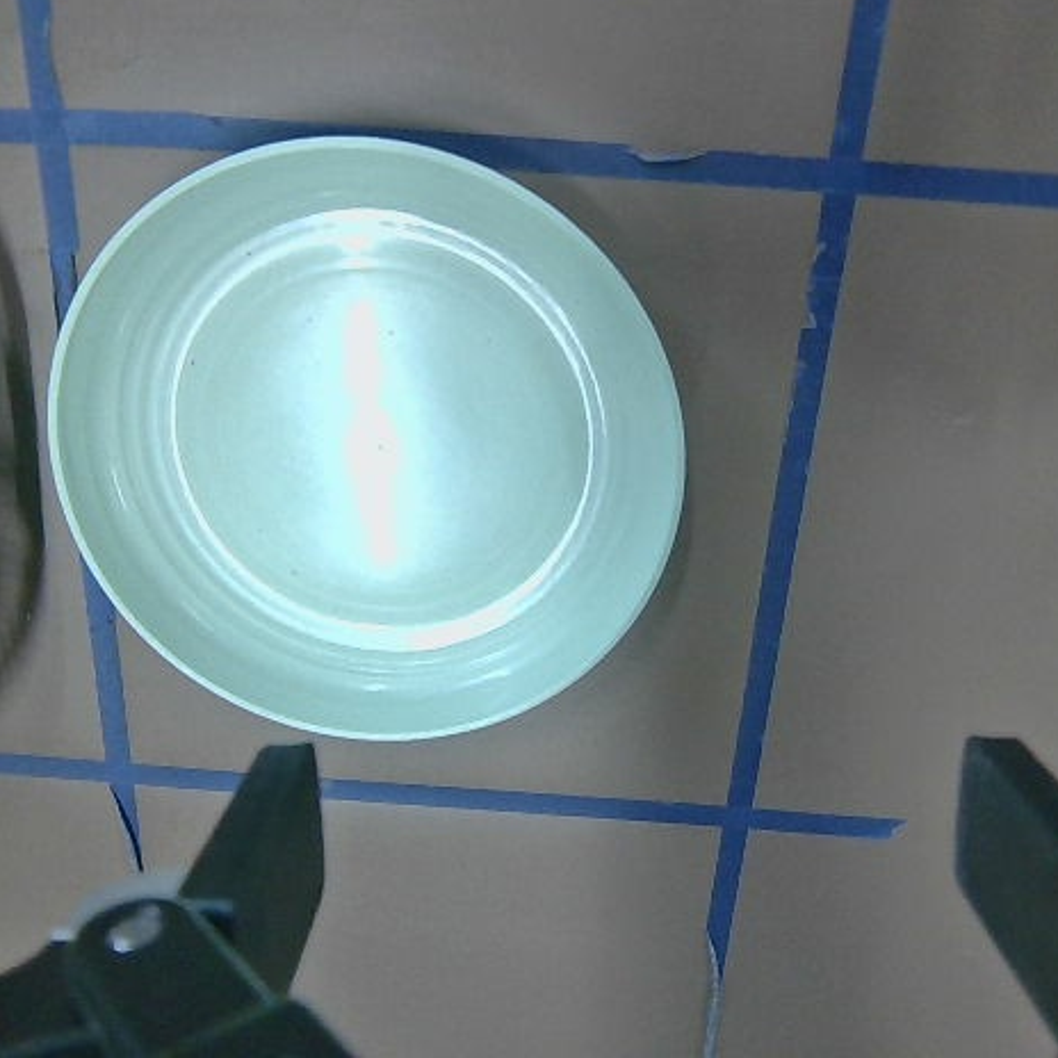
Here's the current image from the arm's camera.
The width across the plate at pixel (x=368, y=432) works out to 7.7 in.
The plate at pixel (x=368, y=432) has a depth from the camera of 13.6 in.
